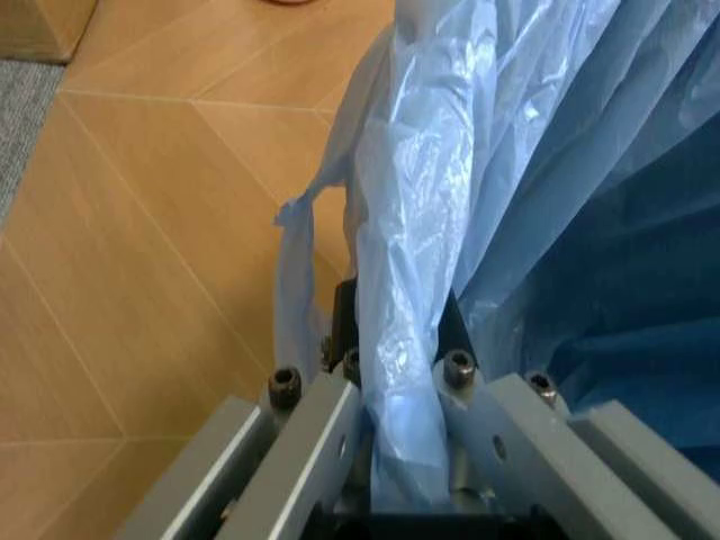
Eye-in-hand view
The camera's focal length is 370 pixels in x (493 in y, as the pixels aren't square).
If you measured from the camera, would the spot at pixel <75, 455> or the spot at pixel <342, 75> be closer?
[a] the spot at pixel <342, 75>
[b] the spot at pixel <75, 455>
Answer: [b] the spot at pixel <75, 455>
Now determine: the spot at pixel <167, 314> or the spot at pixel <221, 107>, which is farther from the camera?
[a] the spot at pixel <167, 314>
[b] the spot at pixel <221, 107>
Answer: [b] the spot at pixel <221, 107>
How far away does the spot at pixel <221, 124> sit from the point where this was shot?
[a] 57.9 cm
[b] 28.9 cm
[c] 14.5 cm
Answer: [a] 57.9 cm
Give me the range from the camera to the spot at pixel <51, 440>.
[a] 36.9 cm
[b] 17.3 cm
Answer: [a] 36.9 cm
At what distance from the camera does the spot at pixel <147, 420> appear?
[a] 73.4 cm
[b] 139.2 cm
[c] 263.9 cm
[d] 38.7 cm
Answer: [d] 38.7 cm
